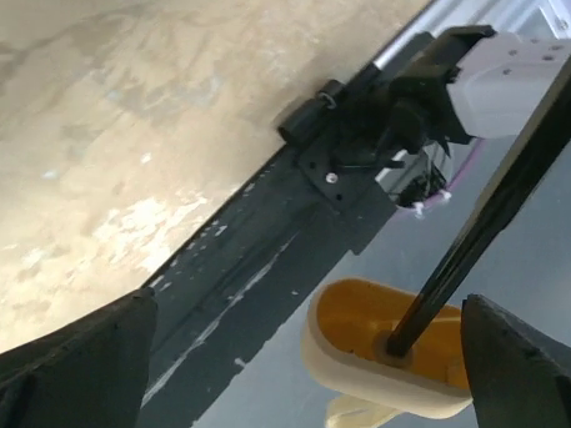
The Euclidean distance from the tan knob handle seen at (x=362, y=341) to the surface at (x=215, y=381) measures 344 millimetres.
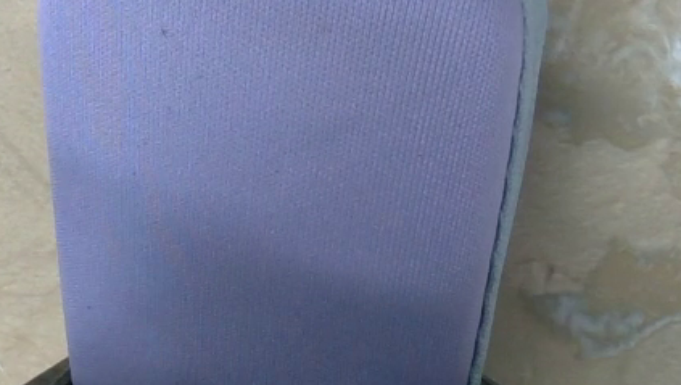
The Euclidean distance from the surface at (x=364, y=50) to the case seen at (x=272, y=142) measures 15 millimetres.
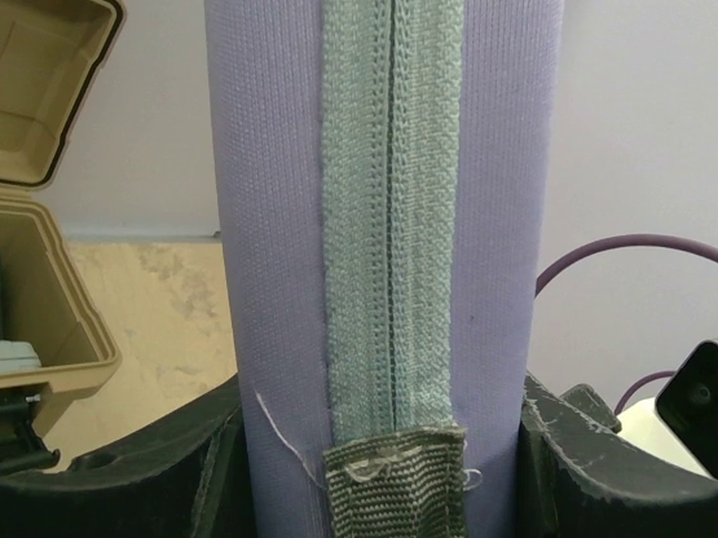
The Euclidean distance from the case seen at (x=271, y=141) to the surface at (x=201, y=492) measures 39 millimetres.
